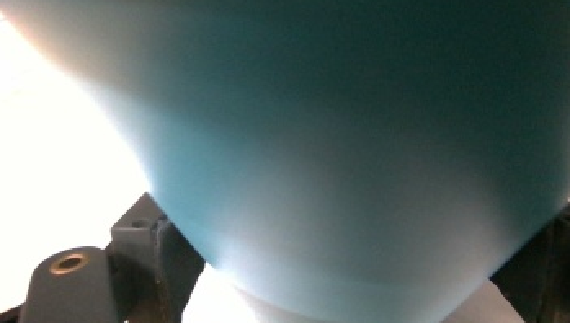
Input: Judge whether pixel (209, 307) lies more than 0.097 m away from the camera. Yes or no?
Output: Yes.
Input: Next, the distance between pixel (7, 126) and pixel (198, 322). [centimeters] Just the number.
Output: 17.1
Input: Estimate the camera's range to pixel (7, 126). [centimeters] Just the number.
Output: 21.1
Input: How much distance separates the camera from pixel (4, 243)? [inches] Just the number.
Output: 6.2
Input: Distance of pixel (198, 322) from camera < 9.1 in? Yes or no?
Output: Yes.
